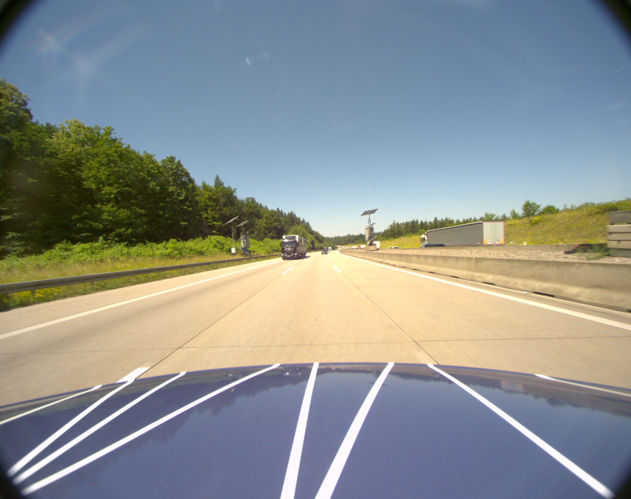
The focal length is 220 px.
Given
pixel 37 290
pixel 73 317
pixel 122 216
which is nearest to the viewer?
pixel 73 317

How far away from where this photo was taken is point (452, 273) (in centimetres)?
1066

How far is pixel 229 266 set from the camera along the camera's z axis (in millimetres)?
22987

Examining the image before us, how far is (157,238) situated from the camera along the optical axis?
37518 mm

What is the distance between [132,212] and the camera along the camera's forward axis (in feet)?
117

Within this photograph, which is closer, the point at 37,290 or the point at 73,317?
the point at 73,317

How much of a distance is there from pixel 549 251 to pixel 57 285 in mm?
19533

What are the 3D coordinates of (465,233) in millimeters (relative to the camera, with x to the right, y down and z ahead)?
(19781, -2461, 29529)

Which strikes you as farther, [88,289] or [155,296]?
[88,289]

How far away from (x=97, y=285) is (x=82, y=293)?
1583mm

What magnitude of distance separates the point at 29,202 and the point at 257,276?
29953 millimetres

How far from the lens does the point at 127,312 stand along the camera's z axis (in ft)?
21.2

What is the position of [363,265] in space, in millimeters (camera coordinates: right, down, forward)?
(4206, 1252, 19856)

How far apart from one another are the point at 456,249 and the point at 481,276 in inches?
302

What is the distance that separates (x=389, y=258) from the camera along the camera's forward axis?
20.1 meters

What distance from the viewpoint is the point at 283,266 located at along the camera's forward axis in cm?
2218

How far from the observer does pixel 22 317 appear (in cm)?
629

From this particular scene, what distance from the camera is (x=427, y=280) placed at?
34.1ft

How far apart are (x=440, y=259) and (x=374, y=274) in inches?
141

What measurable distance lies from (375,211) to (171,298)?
30220 millimetres

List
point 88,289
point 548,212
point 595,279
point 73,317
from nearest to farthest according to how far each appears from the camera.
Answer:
point 595,279
point 73,317
point 88,289
point 548,212

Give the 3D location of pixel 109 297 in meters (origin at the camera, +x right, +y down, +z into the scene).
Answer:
(-8.19, 1.81, 8.76)
